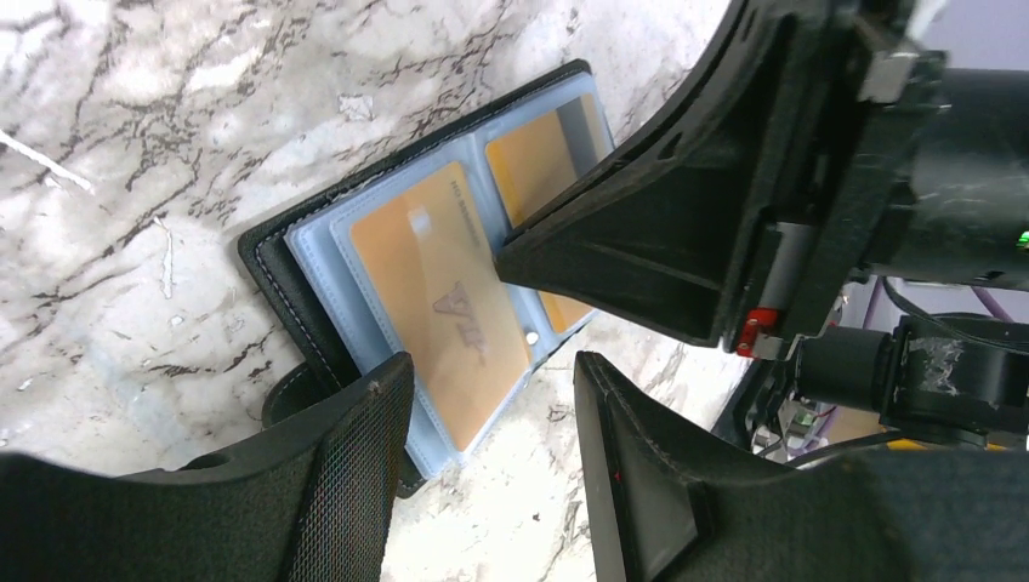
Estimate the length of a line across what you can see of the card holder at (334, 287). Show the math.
True size ≈ 9.7 cm
Opposite edges: (407, 148), (528, 375)
Size in pixels = √((528 − 407)² + (375 − 148)²) = 257 px
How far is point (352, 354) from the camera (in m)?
0.158
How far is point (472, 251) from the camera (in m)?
0.185
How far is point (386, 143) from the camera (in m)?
0.168
